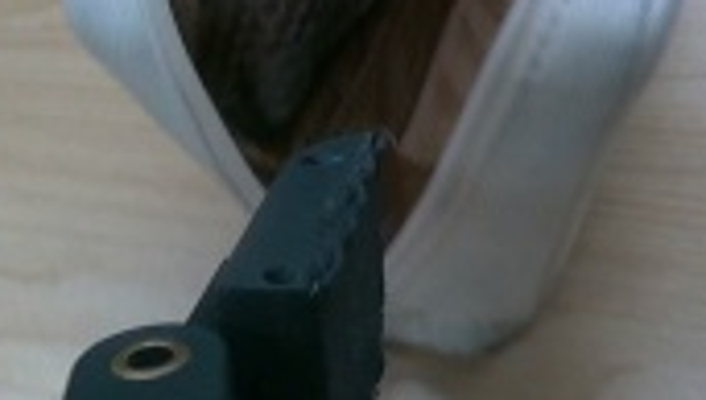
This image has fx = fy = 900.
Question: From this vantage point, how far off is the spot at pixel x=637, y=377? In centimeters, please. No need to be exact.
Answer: 18 cm

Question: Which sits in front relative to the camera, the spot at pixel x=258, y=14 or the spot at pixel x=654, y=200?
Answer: the spot at pixel x=258, y=14

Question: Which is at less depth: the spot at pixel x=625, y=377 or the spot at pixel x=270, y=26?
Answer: the spot at pixel x=270, y=26

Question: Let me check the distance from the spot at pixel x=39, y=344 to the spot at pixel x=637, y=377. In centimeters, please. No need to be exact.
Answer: 14 cm

